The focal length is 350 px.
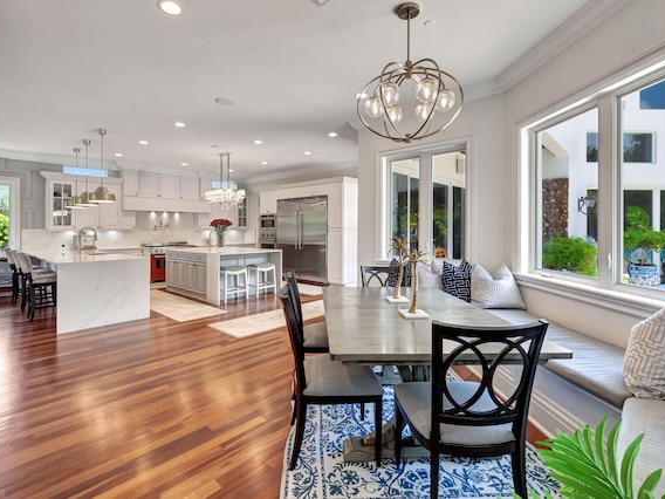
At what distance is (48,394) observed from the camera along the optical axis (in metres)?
2.51

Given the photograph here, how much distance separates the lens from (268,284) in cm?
657

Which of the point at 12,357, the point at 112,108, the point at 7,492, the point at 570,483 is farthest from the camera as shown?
the point at 112,108

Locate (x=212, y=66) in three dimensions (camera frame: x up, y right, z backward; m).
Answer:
(1.69, -1.11, -3.19)

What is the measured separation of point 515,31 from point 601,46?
1.92ft

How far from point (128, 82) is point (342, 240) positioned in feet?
15.3

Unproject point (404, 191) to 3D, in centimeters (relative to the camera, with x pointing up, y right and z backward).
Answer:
(76, 93, -459)

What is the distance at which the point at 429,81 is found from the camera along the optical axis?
77.7 inches

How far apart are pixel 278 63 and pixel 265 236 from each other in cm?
600

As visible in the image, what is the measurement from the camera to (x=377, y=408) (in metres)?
1.76

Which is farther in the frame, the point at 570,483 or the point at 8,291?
the point at 8,291

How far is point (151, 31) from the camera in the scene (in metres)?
2.60

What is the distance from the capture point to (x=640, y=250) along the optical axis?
2.36 m

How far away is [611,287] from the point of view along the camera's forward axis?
8.15ft

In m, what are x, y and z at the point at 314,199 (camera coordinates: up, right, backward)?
(1.10, -0.41, -7.69)

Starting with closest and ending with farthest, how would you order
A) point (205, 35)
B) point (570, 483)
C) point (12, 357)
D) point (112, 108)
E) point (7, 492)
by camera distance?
point (570, 483)
point (7, 492)
point (205, 35)
point (12, 357)
point (112, 108)

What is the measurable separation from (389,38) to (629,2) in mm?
1503

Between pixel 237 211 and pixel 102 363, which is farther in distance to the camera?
pixel 237 211

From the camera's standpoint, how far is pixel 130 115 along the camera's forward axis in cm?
450

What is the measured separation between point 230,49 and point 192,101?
4.48 feet

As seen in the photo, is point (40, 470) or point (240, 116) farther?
point (240, 116)

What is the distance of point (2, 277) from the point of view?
20.3 ft

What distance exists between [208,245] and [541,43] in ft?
20.5
